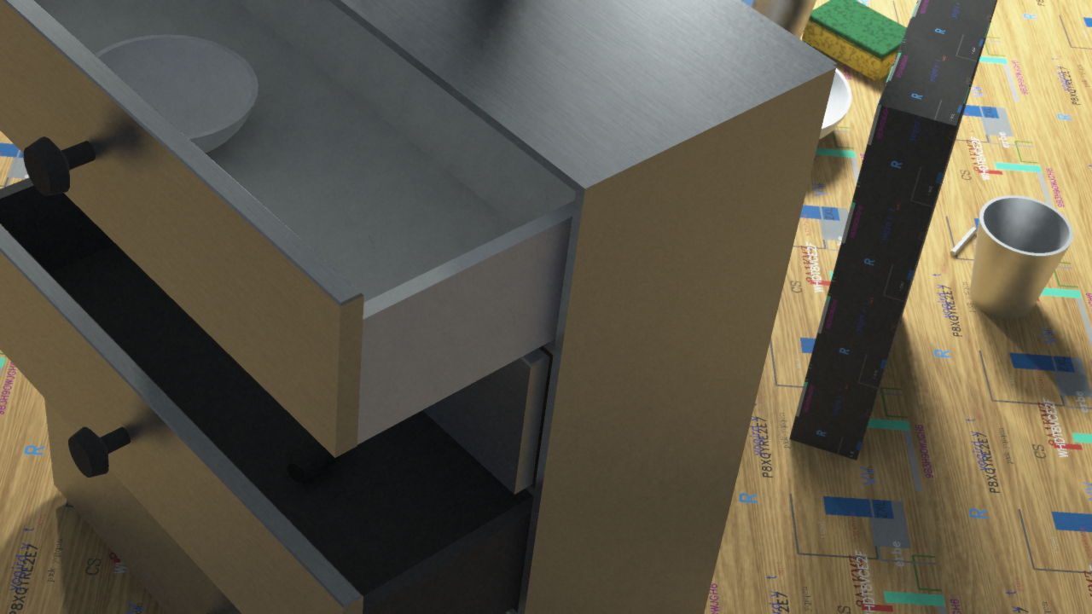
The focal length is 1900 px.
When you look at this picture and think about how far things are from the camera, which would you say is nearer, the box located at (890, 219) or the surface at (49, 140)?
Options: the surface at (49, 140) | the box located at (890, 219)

the surface at (49, 140)

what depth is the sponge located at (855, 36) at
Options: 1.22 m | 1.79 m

1.79 m

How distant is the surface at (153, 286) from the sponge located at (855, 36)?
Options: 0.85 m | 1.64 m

0.85 m

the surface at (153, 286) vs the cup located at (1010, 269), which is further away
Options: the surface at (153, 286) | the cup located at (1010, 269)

the cup located at (1010, 269)

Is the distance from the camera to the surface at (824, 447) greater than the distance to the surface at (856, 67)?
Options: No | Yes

No

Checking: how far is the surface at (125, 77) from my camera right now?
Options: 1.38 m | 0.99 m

0.99 m

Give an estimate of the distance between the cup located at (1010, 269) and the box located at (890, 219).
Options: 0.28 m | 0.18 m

0.28 m

